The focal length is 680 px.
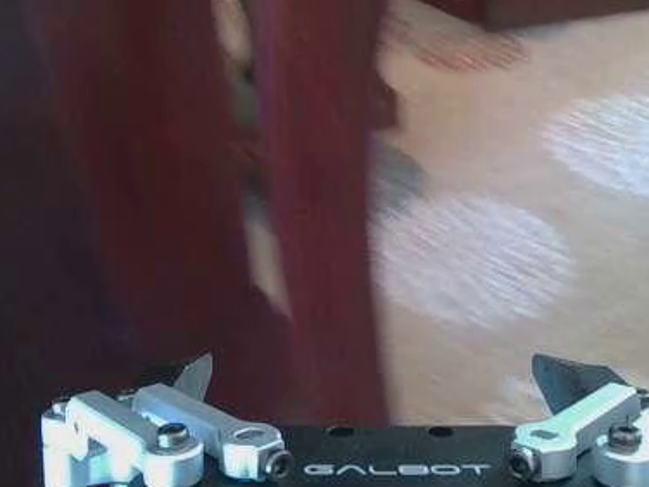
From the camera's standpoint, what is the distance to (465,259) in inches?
42.73

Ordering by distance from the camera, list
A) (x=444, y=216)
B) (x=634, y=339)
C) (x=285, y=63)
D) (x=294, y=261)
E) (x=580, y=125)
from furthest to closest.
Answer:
(x=580, y=125) → (x=444, y=216) → (x=634, y=339) → (x=294, y=261) → (x=285, y=63)

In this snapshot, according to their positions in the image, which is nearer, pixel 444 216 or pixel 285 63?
pixel 285 63

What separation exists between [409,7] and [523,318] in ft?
4.60

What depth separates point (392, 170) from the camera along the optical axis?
1317 mm

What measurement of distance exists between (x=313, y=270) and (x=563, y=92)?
50.11 inches

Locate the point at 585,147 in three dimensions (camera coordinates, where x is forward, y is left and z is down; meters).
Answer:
(1.333, -0.525, -0.193)

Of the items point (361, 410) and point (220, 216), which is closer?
point (361, 410)

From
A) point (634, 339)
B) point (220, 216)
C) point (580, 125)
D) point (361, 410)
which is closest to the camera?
point (361, 410)

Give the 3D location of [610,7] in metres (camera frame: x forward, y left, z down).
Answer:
(1.907, -0.831, -0.686)

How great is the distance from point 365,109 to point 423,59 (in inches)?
56.45

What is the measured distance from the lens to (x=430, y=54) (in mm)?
1774

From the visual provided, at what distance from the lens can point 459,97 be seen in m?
1.55

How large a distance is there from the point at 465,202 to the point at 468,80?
53.5 cm

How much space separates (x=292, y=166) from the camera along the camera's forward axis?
0.41m

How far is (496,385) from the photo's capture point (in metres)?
0.88

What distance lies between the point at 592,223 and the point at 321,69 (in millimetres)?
901

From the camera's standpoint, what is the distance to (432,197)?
1.23 metres

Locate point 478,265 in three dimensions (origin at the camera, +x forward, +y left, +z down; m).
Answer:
(1.071, -0.246, 0.034)

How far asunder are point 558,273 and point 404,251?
244 millimetres

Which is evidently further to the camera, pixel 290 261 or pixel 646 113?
pixel 646 113

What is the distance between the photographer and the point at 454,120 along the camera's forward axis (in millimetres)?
1468

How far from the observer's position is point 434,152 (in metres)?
1.36
